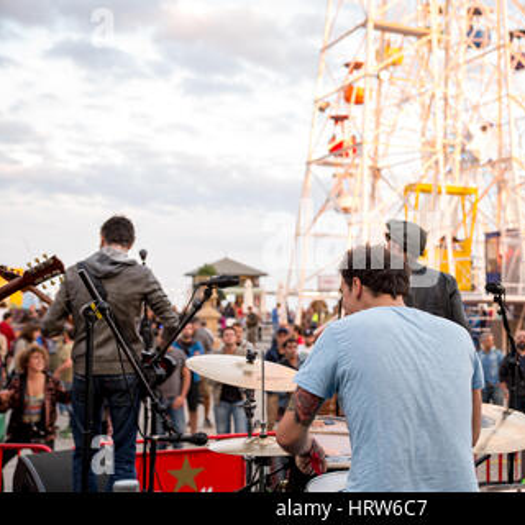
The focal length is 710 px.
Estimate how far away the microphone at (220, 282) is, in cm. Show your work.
Edges: (197, 283), (239, 283)
True size parallel to the image plane ≈ 25.9 cm
Apparent size = 239 − 197 = 42 px
Distance = focal length × true size ÷ apparent size = 710 × 25.9 ÷ 42 = 437.8 cm
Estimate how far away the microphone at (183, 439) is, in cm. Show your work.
Edges: (156, 441), (208, 438)
True size parallel to the image plane ≈ 27.9 cm
Apparent size = √((208 − 156)² + (441 − 438)²) = 52 px
Distance = focal length × true size ÷ apparent size = 710 × 27.9 ÷ 52 = 380.9 cm
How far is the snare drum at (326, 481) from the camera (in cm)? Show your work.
Edges: (306, 484), (347, 483)
True size parallel to the image plane ≈ 17.1 cm
Apparent size = √((347 − 306)² + (484 − 483)²) = 41 px
Distance = focal length × true size ÷ apparent size = 710 × 17.1 ÷ 41 = 296.1 cm
